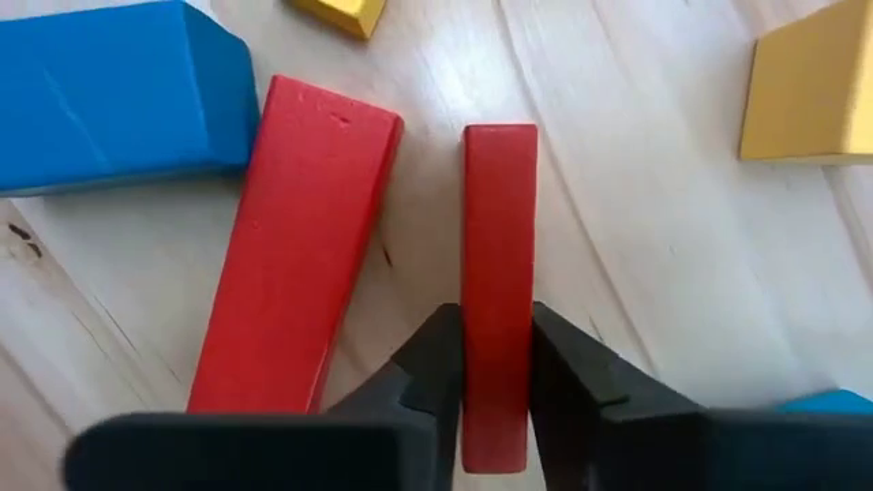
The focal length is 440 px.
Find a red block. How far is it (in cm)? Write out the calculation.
Location: (329, 137)
Endpoints: (231, 243), (356, 275)
Size in pixels = √((356 - 231)² + (275 - 243)²) = 129 px
Physical size ≈ 2.9 cm
Depth = focal length · physical size / size in pixels = 440 · 2.9 / 129 = 9.9 cm
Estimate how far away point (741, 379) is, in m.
0.12
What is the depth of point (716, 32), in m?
0.11
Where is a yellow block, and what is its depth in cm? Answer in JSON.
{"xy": [808, 124], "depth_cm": 9.3}
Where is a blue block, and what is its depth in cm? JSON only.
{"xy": [128, 100], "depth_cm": 8.1}
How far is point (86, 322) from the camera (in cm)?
11.7
